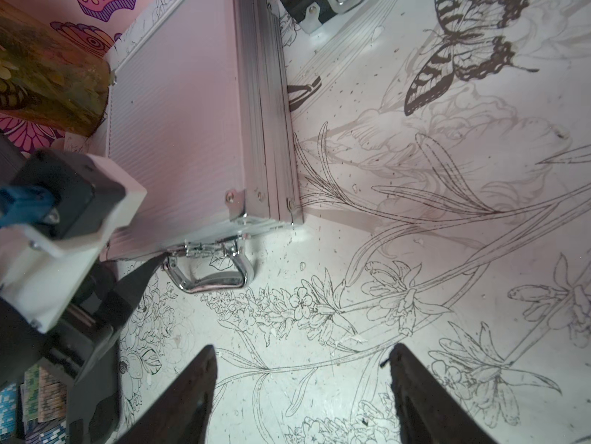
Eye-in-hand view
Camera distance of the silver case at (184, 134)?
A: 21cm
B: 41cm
A
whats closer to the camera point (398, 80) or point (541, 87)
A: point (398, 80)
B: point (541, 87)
B
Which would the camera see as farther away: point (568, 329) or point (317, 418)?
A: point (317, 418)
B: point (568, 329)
A
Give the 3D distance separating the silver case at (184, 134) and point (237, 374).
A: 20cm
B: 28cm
A
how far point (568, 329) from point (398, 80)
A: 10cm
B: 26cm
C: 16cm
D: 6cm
C
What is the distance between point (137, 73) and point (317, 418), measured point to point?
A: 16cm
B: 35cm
B
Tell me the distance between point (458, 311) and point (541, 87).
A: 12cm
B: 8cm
A
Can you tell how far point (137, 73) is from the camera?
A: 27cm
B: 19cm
A
